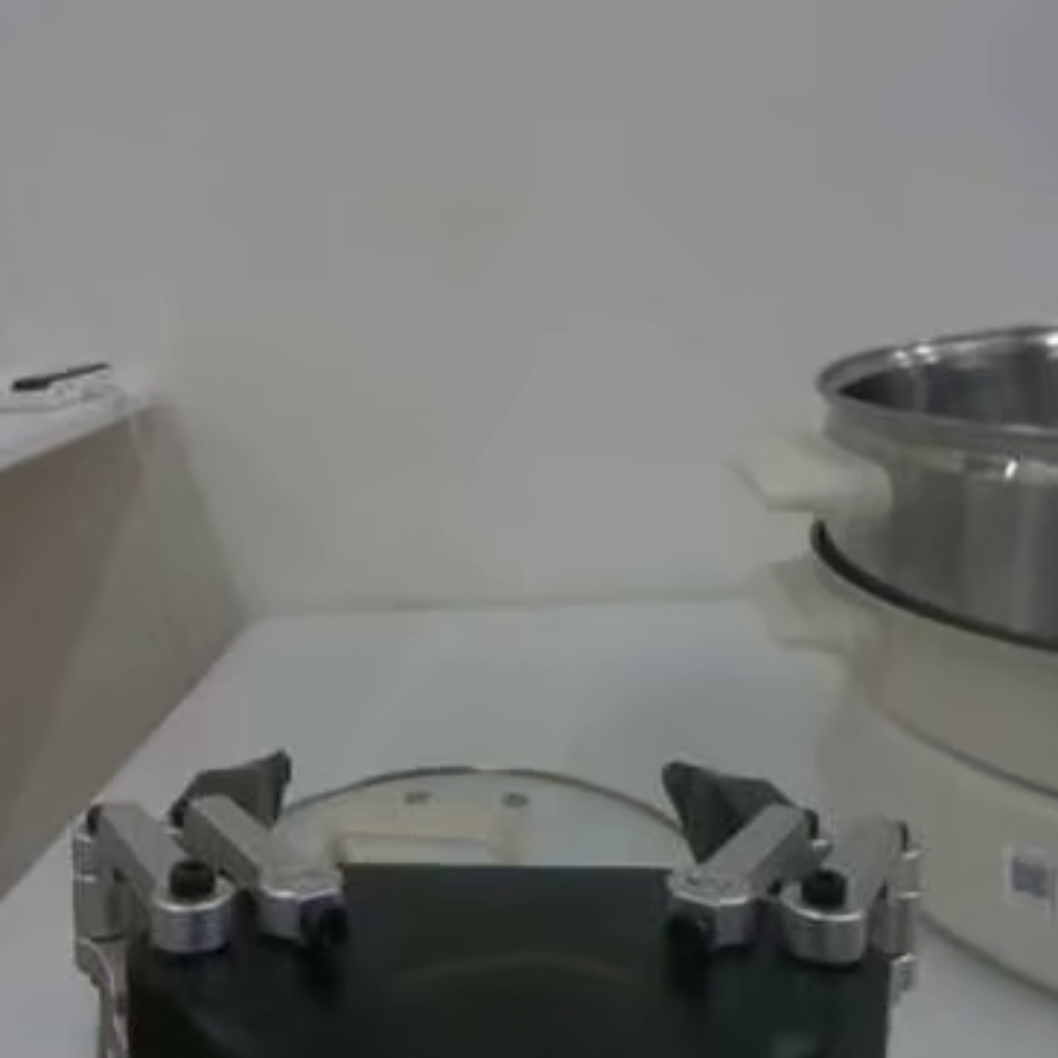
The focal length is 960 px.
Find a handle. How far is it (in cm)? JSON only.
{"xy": [805, 473], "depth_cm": 38.2}
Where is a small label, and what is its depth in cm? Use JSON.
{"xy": [1033, 872], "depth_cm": 35.1}
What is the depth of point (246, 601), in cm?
86.1
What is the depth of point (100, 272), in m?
0.794
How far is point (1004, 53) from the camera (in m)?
0.626
